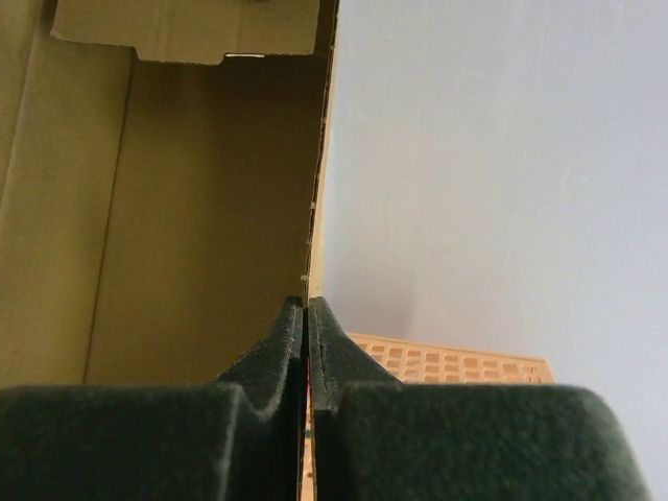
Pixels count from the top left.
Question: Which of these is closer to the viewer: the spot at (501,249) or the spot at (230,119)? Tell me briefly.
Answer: The spot at (230,119) is closer to the camera.

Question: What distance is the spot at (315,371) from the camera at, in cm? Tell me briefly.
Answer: Somewhere near 8 centimeters.

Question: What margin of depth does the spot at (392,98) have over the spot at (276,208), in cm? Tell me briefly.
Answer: I'd say 38 centimeters.

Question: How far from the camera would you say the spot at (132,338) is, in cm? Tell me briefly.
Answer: That's 19 centimeters.

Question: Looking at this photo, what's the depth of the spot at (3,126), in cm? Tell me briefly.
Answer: Roughly 14 centimeters from the viewpoint.

